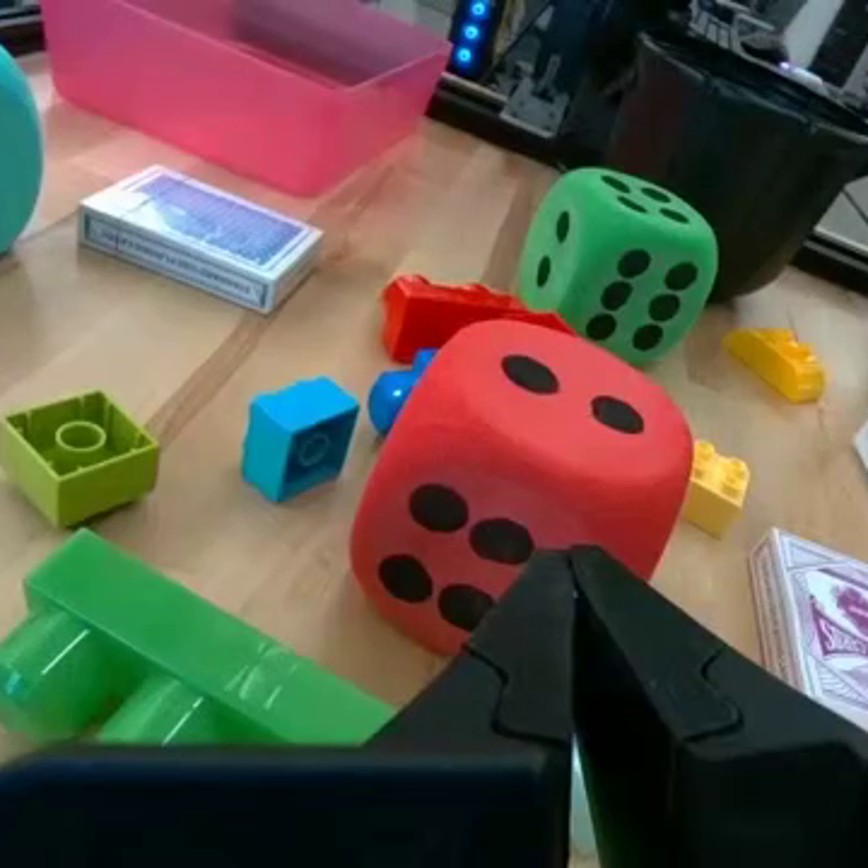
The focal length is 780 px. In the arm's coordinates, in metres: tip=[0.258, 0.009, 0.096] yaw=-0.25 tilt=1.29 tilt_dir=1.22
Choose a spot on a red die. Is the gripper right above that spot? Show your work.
Red die: pixel (529, 483)
Spot straight below the gripper: below the image
Gap right in the image ≈ 0.012 m
Gap up in the image ≈ 0.073 m
Image right, in the arm's axes = (cos(yaw), sin(yaw)) = (cos(-0.25), sin(-0.25)) = (0.969, -0.247)
Image up, in the arm's axes = (-sin(yaw), cos(yaw)) = (0.247, 0.969)
Move = gap right * image right + gap up * image up = 0.012 * (0.969, -0.247) + 0.073 * (0.247, 0.969) = (0.030, 0.068) m
Goal = tip + move = (0.258, 0.009) + (0.030, 0.068) = (0.288, 0.077) m
Distance to move = sqrt(0.030^2 + 0.068^2) = 0.074 m
Lined up (within 0.02 m)? 0.074 >= 0.02, so no
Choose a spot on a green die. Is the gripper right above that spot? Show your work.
Green die: pixel (616, 254)
Spot straight below the gripper: below the image
Gap right in the image ≈ 0.069 m
Gap up in the image ≈ 0.284 m
Image right, in the arm's axes = (cos(yaw), sin(yaw)) = (cos(-0.25), sin(-0.25)) = (0.969, -0.247)
Image up, in the arm's axes = (-sin(yaw), cos(yaw)) = (0.247, 0.969)
Move = gap right * image right + gap up * image up = 0.069 * (0.969, -0.247) + 0.284 * (0.247, 0.969) = (0.137, 0.258) m
Goal = tip + move = (0.258, 0.009) + (0.137, 0.258) = (0.395, 0.267) m
Distance to move = sqrt(0.137^2 + 0.258^2) = 0.292 m
Lined up (within 0.02 m)? 0.292 >= 0.02, so no
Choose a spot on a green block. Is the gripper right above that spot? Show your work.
Green block: pixel (174, 664)
Spot straight below the gripper: below the image
Gap right in the image ≈ -0.056 m
Gap up in the image ≈ 0.031 m
Image right, in the arm's axes = (cos(yaw), sin(yaw)) = (cos(-0.25), sin(-0.25)) = (0.969, -0.247)
Image up, in the arm's axes = (-sin(yaw), cos(yaw)) = (0.247, 0.969)
Move = gap right * image right + gap up * image up = -0.056 * (0.969, -0.247) + 0.031 * (0.247, 0.969) = (-0.047, 0.044) m
Goal = tip + move = (0.258, 0.009) + (-0.047, 0.044) = (0.211, 0.053) m
Distance to move = sqrt((-0.047)^2 + 0.044^2) = 0.064 m
Lined up (within 0.02 m)? 0.064 >= 0.02, so no
